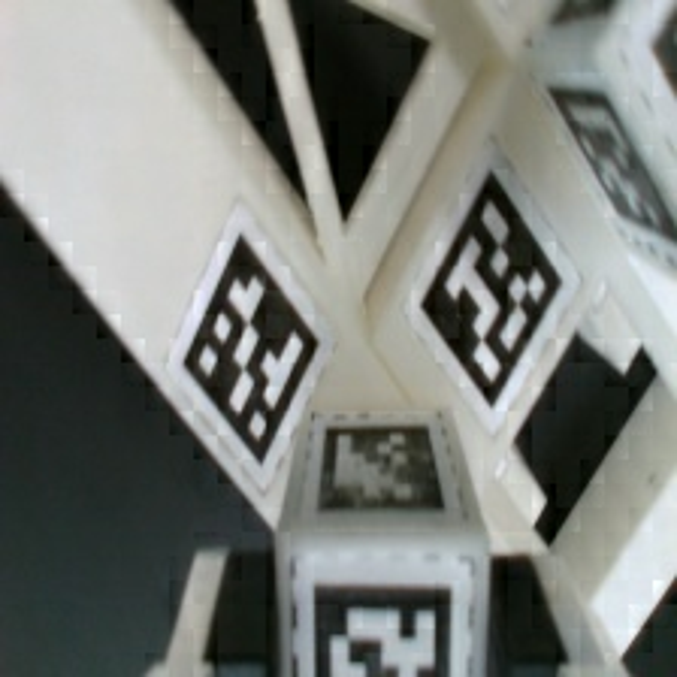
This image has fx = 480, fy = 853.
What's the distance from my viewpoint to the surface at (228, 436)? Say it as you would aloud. Four inches.
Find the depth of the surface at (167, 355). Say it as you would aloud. Four inches.
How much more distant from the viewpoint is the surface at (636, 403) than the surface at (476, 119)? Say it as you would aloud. Four inches.
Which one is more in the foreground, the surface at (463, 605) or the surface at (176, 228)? The surface at (463, 605).
